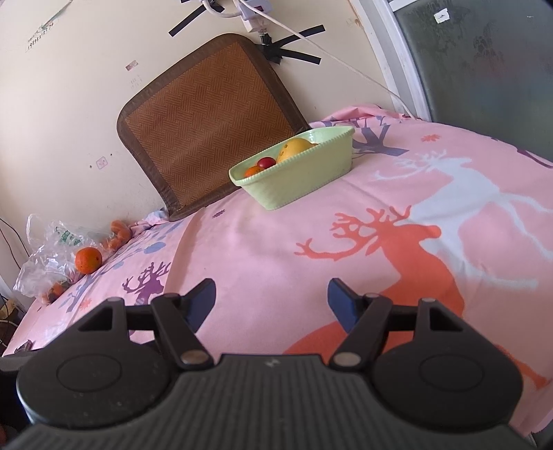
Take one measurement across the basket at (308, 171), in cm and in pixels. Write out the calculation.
Actual span ≈ 15.0 cm
Opposite edges: (246, 191), (352, 138)
Span in pixels = √((352 − 246)² + (191 − 138)²) = 119 px
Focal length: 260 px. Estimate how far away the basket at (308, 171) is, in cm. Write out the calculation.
Distance from the camera = focal length × actual span ÷ span in pixels = 260 × 15.0 ÷ 119 = 32.8 cm
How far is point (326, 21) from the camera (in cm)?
48.4
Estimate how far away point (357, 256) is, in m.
0.188
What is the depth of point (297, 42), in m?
0.504
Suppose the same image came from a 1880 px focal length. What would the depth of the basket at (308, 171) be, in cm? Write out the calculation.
Distance from the camera = focal length × actual span ÷ span in pixels = 1880 × 15.0 ÷ 119 = 237.0 cm
